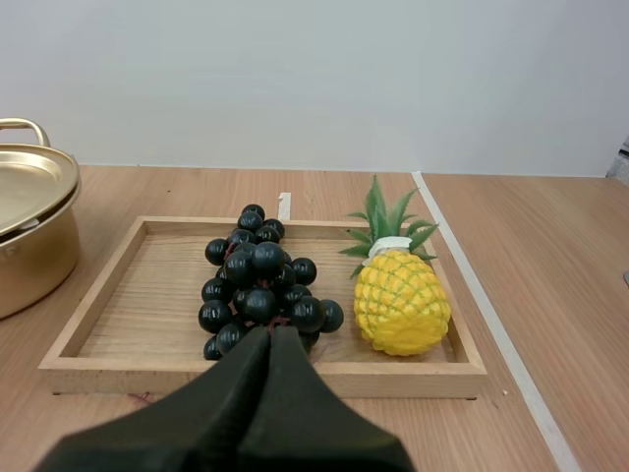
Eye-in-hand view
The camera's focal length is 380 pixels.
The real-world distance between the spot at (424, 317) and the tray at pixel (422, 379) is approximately 4 cm.
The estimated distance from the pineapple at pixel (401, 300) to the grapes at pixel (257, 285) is 9 cm.
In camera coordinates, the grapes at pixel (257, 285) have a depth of 24 cm.
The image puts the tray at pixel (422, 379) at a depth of 23 cm.
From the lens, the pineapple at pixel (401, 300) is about 22 cm away.
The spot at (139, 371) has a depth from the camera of 22 cm.
